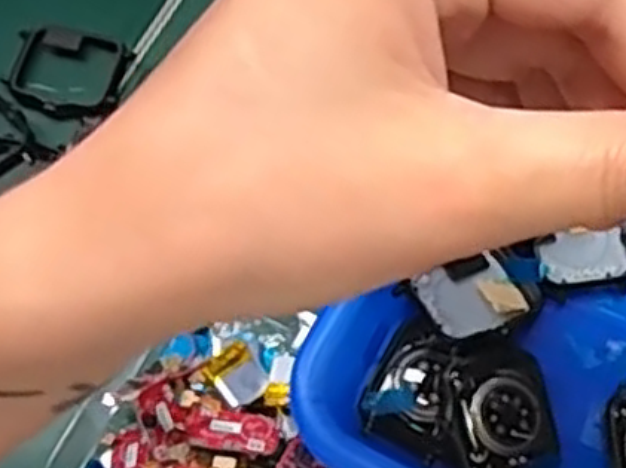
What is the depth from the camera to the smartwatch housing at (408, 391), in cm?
32.1
